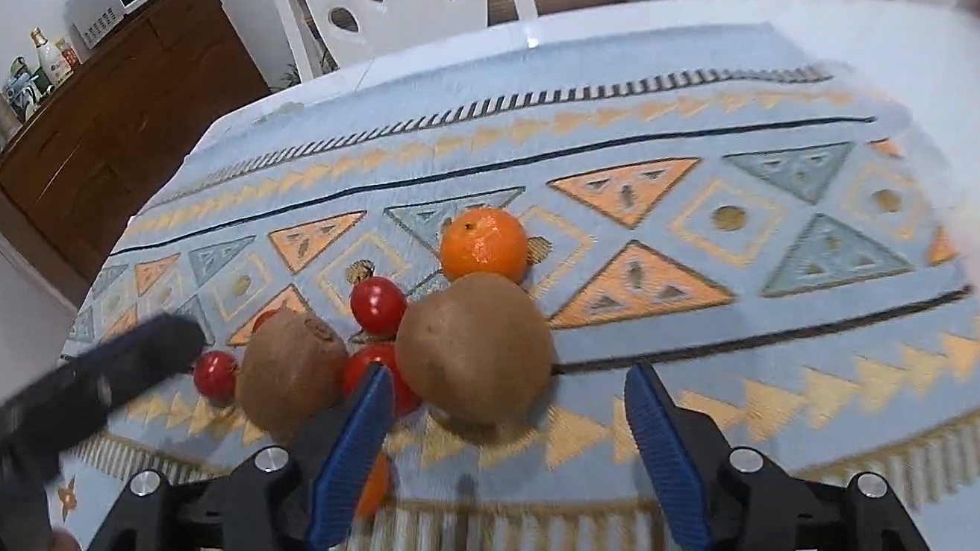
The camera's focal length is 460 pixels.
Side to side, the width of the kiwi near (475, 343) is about 5.9 cm.
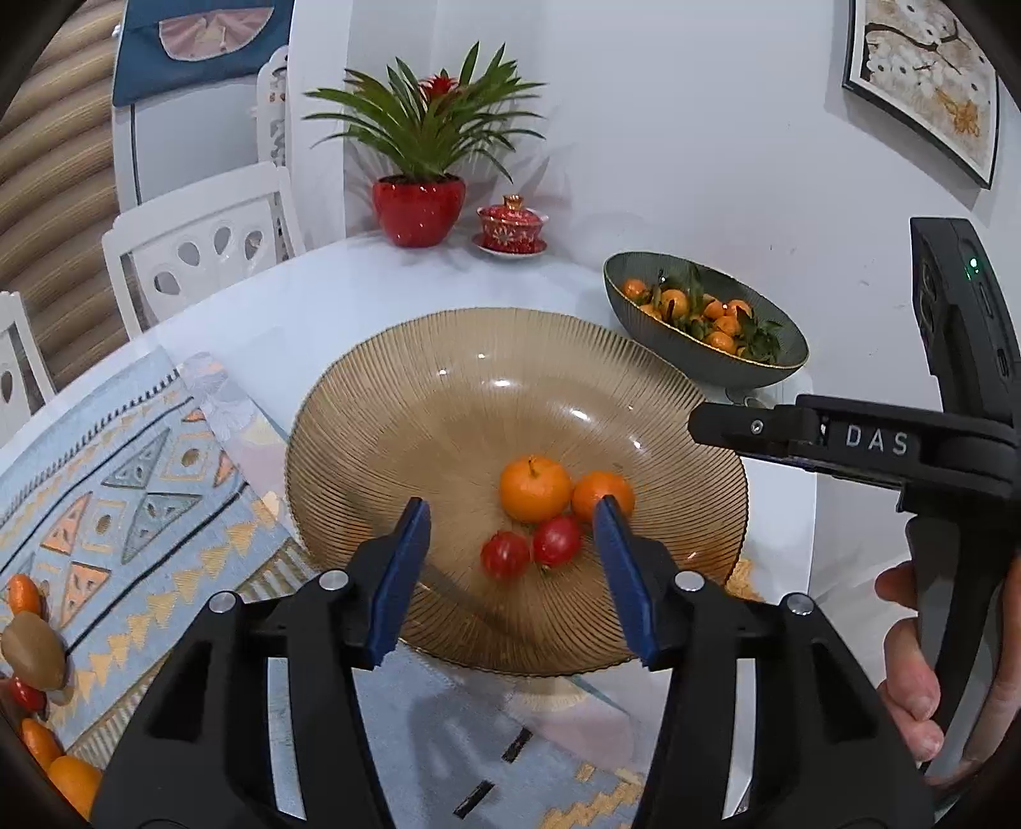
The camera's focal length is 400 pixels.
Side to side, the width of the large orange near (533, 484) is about 4.4 cm.
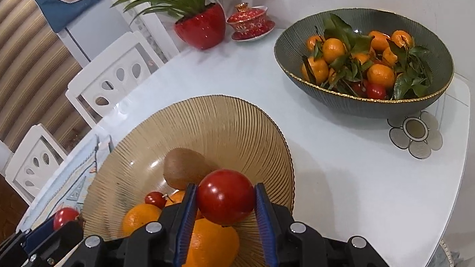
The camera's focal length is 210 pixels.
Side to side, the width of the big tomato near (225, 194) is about 3.3 cm.
